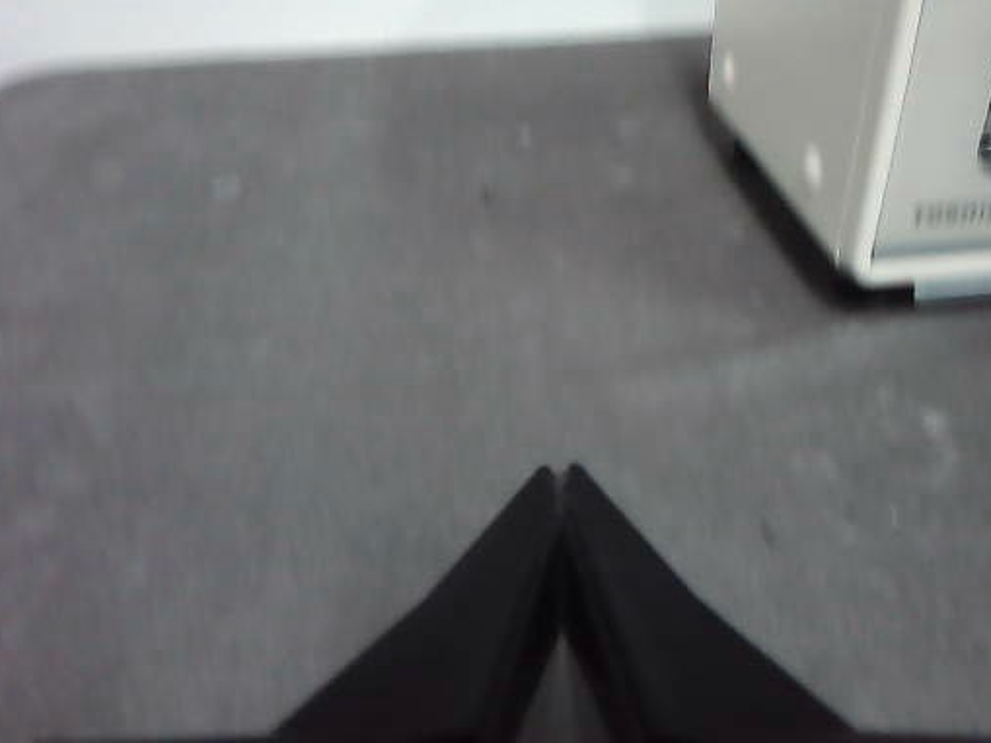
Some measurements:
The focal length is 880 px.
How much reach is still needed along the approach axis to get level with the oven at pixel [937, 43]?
The oven at pixel [937, 43]: 7.8 inches.
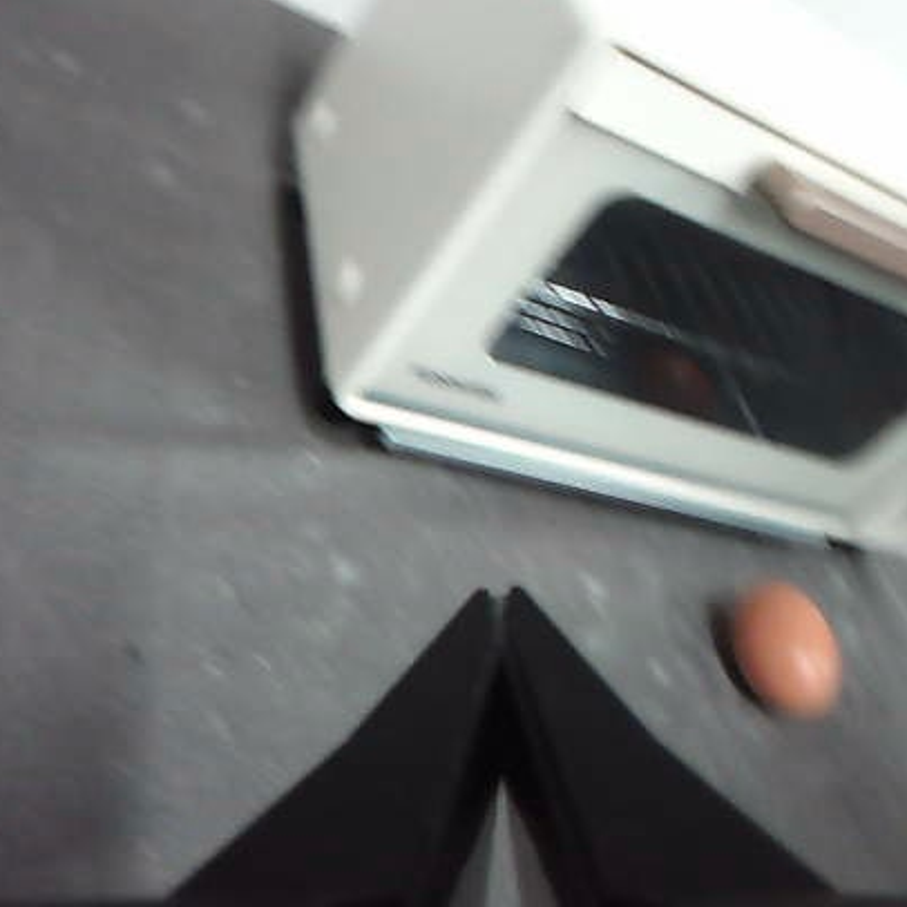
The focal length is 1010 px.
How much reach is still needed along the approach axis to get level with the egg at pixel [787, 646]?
The egg at pixel [787, 646]: 10.5 inches.
